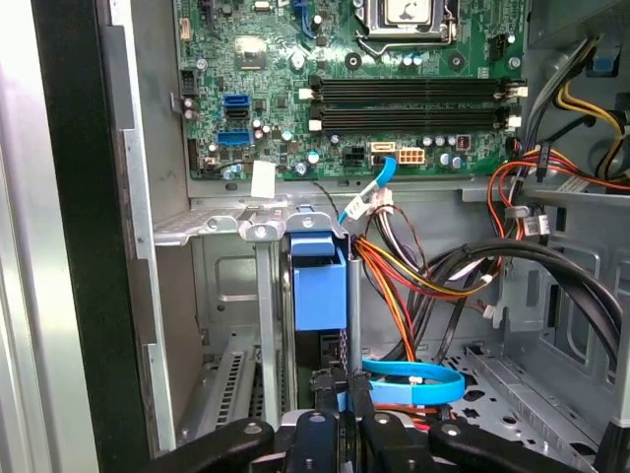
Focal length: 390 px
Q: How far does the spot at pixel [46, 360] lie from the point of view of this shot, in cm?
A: 31.7 centimetres
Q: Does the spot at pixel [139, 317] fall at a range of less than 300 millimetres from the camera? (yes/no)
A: Yes
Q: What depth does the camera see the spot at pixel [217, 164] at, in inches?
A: 11.1 inches
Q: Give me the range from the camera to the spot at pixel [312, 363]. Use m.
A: 0.168 metres
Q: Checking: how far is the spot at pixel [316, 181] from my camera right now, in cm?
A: 29.5 centimetres
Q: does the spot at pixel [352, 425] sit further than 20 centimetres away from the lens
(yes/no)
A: No
